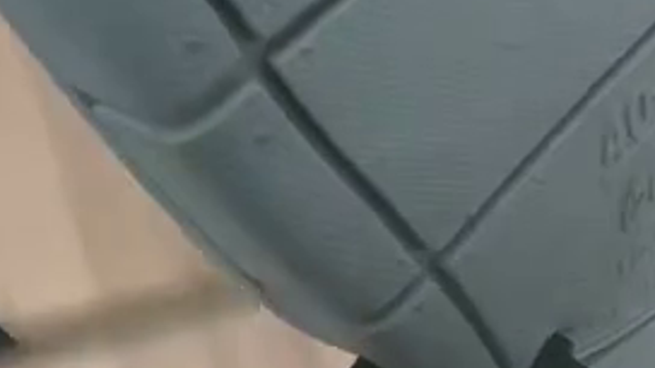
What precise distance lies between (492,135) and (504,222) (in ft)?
0.036

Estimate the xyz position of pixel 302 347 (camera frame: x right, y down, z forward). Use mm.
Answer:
(-11, 74, 353)

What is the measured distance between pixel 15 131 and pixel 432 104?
36.8 cm

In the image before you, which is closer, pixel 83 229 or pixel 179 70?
pixel 179 70

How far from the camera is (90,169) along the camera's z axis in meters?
0.391

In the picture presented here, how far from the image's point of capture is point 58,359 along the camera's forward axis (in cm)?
39.1

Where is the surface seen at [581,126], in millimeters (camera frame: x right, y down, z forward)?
(29, -7, 87)

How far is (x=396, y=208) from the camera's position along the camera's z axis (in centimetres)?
7.7

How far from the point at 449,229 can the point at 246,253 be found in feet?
0.069

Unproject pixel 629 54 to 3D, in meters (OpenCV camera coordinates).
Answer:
(0.034, -0.015, 0.086)

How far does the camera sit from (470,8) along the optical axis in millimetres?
74

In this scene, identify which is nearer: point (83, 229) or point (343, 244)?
point (343, 244)

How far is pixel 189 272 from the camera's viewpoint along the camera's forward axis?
37.2 centimetres

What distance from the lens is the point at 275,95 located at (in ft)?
0.222

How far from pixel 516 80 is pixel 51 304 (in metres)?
0.355

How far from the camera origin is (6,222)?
0.400 metres

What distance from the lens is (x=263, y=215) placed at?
7.3cm

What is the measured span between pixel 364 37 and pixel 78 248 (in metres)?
0.346

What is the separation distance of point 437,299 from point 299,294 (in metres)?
0.015

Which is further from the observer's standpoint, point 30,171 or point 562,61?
point 30,171

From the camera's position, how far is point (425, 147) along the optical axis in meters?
0.077
